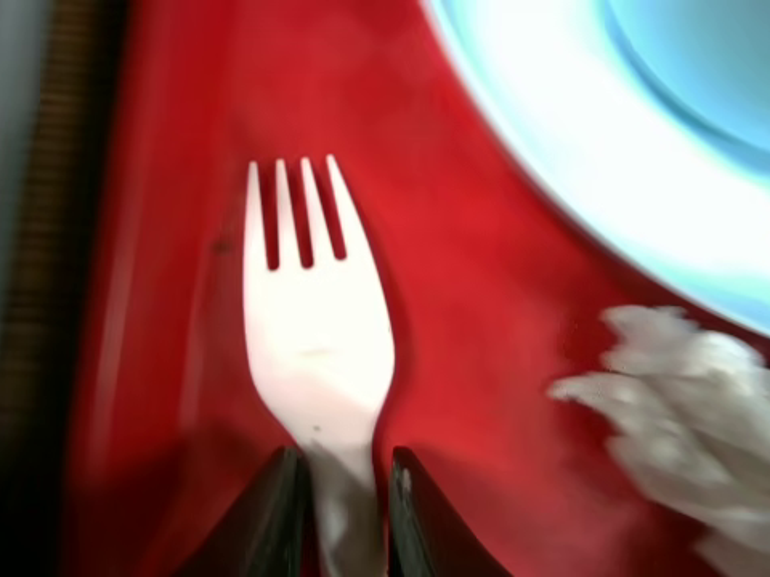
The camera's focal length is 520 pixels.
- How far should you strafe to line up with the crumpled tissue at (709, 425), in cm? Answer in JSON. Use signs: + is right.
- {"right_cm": 6.1}
